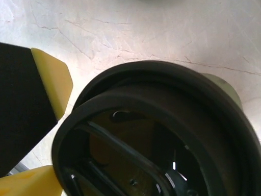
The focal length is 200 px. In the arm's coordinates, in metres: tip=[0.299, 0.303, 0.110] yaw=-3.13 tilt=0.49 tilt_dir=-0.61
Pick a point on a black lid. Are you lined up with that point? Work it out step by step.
Black lid: at (151, 154)
Spot straight below the gripper: (161, 174)
Offset right in the image ~ 0.003 m
Offset up in the image ~ 0.018 m
Image right, in the arm's axes = (cos(yaw), sin(yaw)) = (cos(-3.13), sin(-3.13)) = (-1.000, -0.012)
Image up, in the arm's axes = (-sin(yaw), cos(yaw)) = (0.012, -1.000)
Move = offset right * image right + offset up * image up = 0.003 * (-1.000, -0.012) + 0.018 * (0.012, -1.000) = (-0.003, -0.018) m
Goal = tip + move = (0.299, 0.303) + (-0.003, -0.018) = (0.296, 0.285) m
Length of the move = sqrt((-0.003)**2 + (-0.018)**2) = 0.018 m
Lined up (within 0.02 m)? 0.018 < 0.02, so yes
